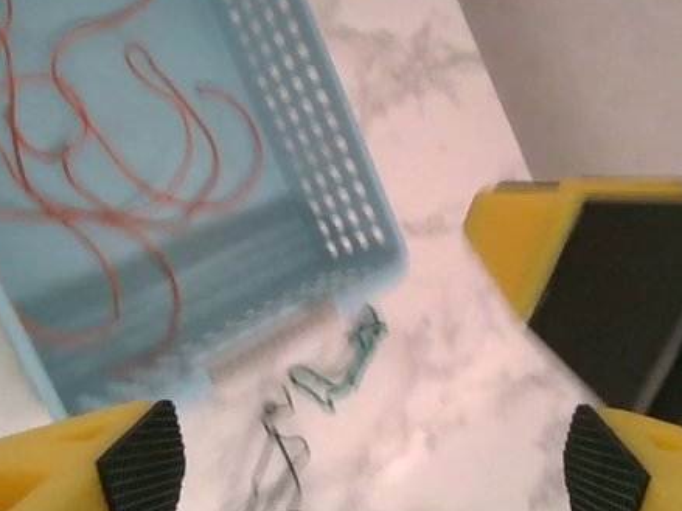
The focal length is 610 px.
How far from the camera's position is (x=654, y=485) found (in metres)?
0.070

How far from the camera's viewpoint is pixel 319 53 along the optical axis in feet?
1.163

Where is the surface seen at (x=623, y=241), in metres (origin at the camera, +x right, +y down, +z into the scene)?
(0.064, -0.003, 0.134)

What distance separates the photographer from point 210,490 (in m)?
0.360

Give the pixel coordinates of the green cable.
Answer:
(353, 367)

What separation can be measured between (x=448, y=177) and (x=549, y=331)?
0.385 meters

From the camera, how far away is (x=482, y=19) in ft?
2.072

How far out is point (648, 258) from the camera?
0.433ft

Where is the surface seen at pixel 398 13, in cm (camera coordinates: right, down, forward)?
(5.0, -20.9, 51.8)

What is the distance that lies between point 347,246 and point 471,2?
0.377 metres

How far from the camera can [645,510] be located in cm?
7.2

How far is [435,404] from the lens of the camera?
0.470 meters

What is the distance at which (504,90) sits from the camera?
0.647 m

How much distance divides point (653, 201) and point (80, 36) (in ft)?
1.096

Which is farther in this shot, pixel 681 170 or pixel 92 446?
pixel 681 170

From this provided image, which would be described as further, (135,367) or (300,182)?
(300,182)

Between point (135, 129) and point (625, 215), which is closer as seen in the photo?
point (625, 215)

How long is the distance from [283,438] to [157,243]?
147 millimetres
